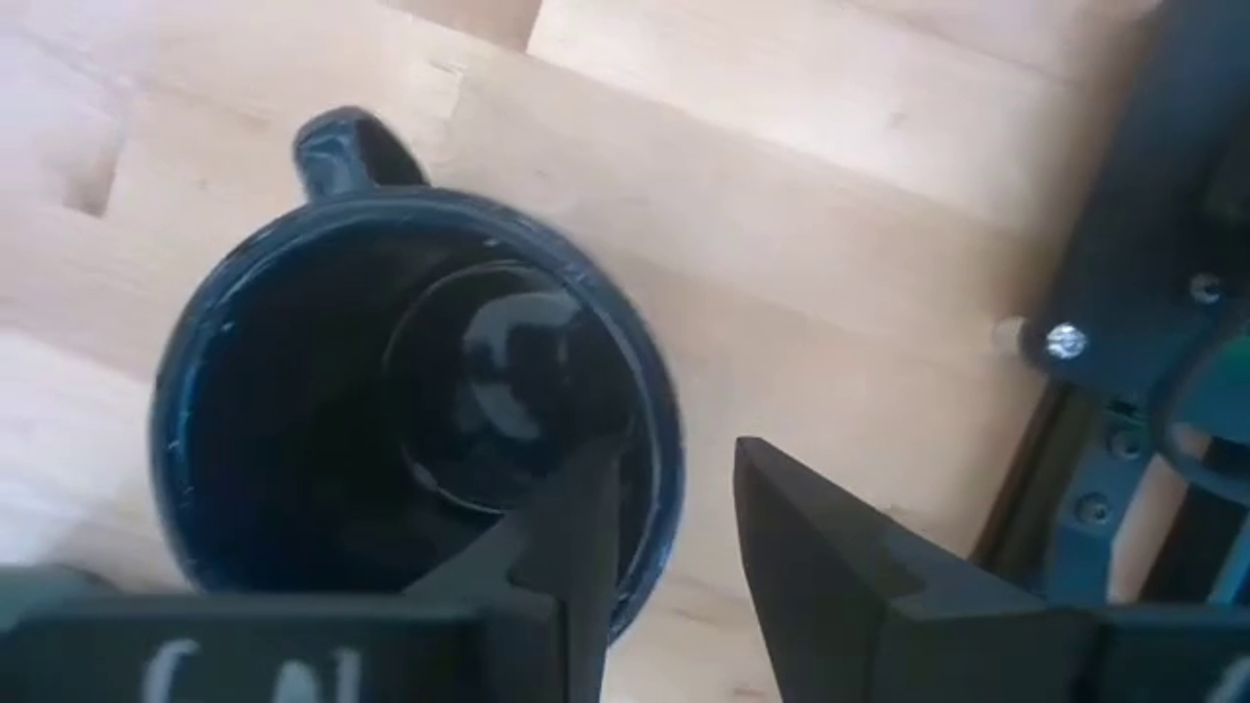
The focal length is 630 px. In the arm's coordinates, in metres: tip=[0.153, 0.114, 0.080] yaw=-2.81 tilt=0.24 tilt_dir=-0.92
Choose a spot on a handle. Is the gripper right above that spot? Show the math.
Handle: at (344, 145)
Spot straight below the gripper: (678, 361)
Gap right in the picture ≈ -0.067 m
Gap up in the picture ≈ 0.056 m
Picture right, in the arm's axes = (cos(yaw), sin(yaw)) = (cos(-2.81), sin(-2.81)) = (-0.946, -0.326)
Picture up, in the arm's axes = (-sin(yaw), cos(yaw)) = (0.326, -0.946)
Move = gap right × picture right + gap up × picture up = -0.067 × (-0.946, -0.326) + 0.056 × (0.326, -0.946) = (0.082, -0.031) m
New position = tip + move = (0.153, 0.114) + (0.082, -0.031) = (0.235, 0.083) m
Length of the move = √(0.082² + (-0.031)²) = 0.088 m
Lined up (within 0.02 m)? 0.088 ≥ 0.02, so no
